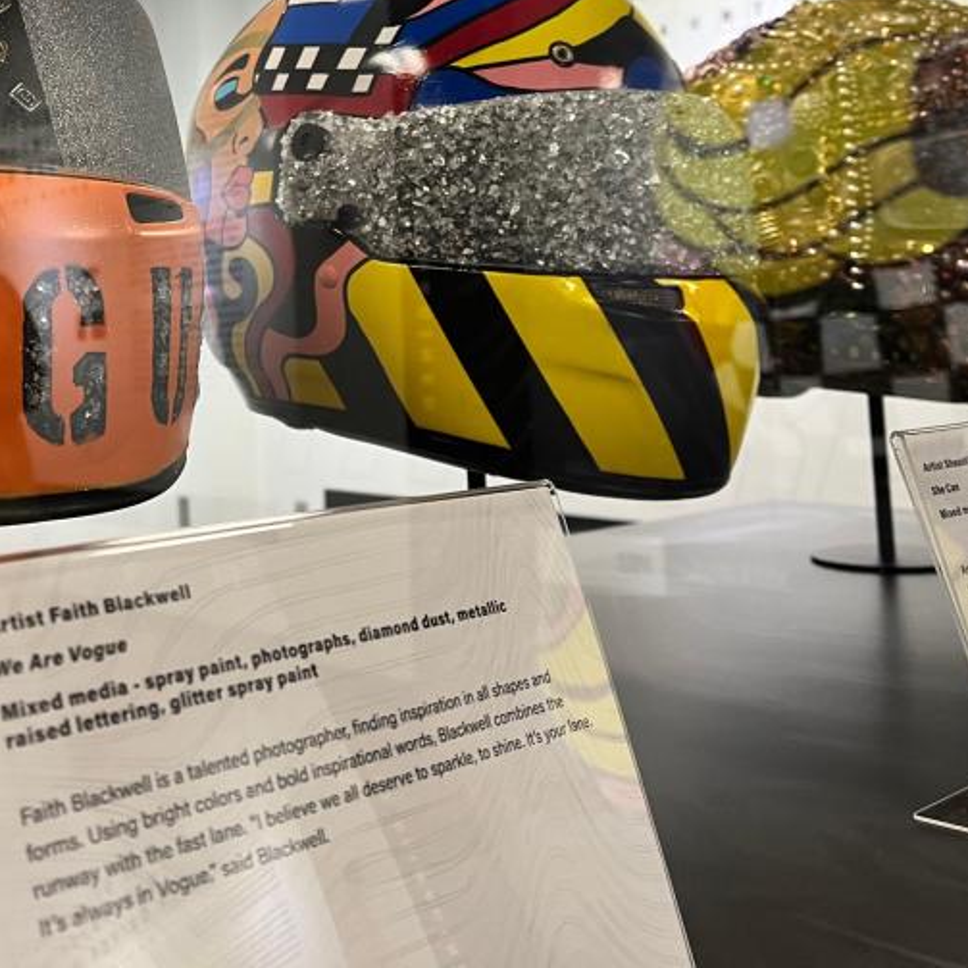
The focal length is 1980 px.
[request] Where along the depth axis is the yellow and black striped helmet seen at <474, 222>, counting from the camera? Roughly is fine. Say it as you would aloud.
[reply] Ninety-one centimetres.
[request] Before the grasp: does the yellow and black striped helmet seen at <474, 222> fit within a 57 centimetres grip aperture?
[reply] Yes.
